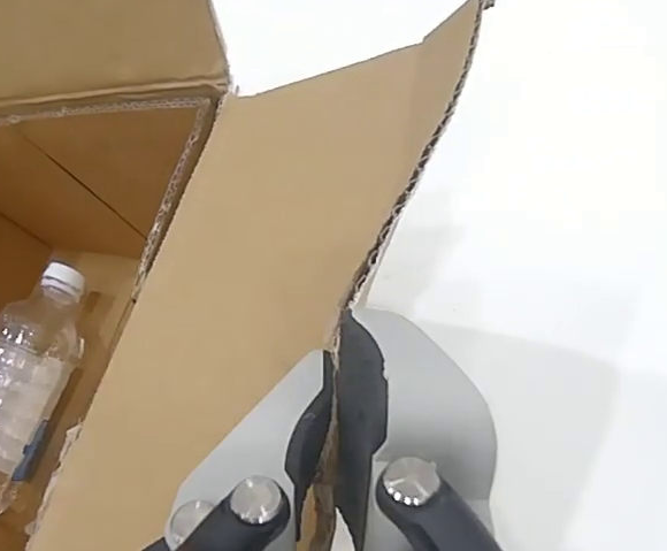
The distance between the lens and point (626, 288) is 29.0 cm.
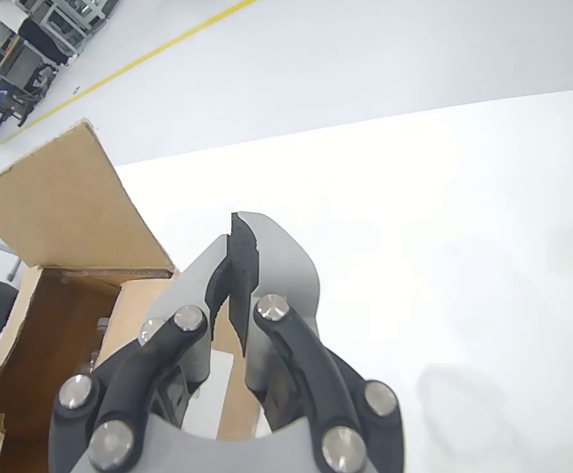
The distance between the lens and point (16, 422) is 33.5 cm.
